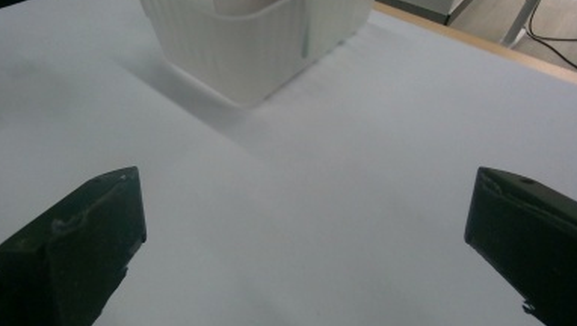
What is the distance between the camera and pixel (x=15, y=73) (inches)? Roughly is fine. Approximately 13 inches.
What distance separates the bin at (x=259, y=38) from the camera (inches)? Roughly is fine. It's about 9 inches away.
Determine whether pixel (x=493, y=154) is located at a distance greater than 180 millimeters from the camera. yep
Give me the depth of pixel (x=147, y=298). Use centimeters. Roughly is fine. It's about 20 centimeters away.
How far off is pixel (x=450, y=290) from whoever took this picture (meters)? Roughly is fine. The depth is 0.20 meters.
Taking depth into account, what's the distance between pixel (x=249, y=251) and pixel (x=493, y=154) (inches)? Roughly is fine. ~8 inches
